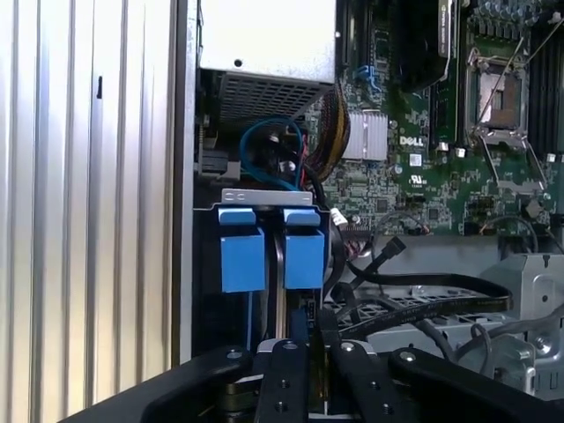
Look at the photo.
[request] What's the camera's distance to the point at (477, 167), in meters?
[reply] Approximately 0.356 m.
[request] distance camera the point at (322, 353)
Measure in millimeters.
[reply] About 118 mm.
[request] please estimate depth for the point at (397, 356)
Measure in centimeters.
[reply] Close to 10.6 cm.
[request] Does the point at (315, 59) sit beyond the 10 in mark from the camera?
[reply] no
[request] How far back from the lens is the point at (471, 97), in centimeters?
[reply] 35.0 cm or so.
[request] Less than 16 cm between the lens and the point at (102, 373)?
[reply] no
